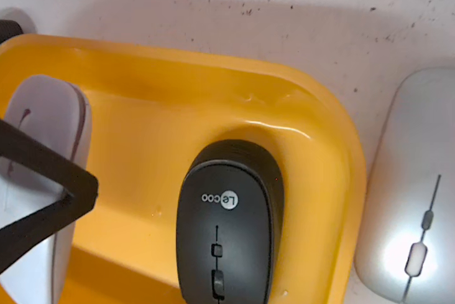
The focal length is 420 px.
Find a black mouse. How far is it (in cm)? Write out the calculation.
Location: (233, 189)
Edge pixels: (176, 224), (279, 239)
Span in pixels = √((279 − 176)² + (239 − 224)²) = 104 px
Physical span ≈ 6.0 cm
Depth = focal length × physical span / span in pixels = 420 × 6.0 / 104 = 24.2 cm
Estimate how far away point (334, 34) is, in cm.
24.4
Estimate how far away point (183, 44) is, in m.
0.285
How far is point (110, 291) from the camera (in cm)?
28.9
